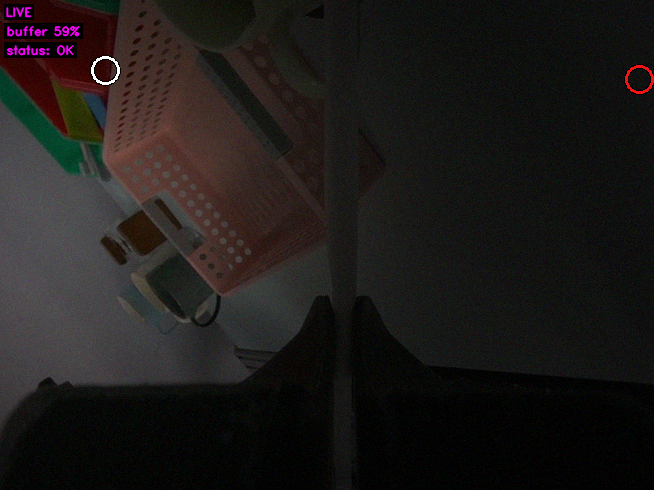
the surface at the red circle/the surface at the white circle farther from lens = surface at the white circle
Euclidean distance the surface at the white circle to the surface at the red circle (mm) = 483
